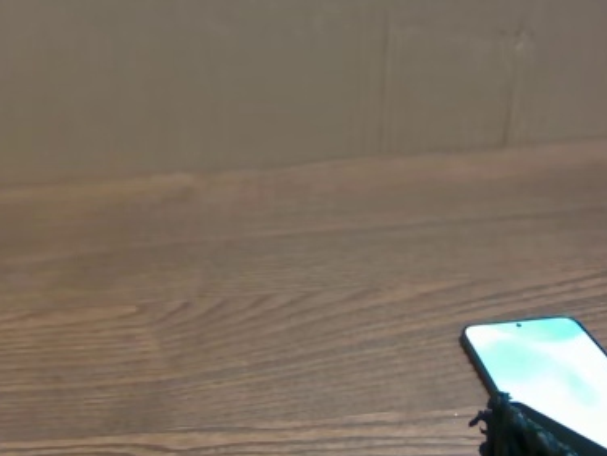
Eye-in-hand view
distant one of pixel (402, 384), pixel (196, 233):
pixel (196, 233)
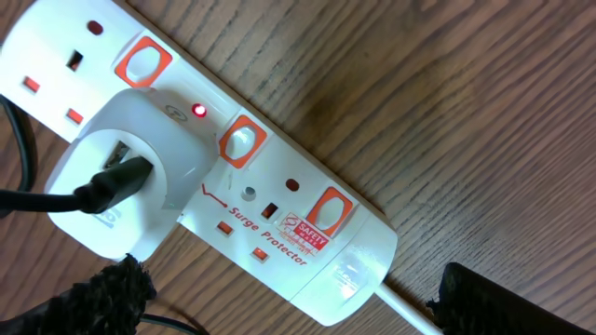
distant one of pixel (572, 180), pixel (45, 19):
pixel (572, 180)
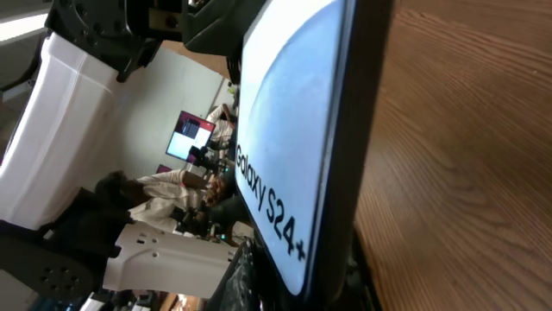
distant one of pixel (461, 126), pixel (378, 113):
pixel (378, 113)
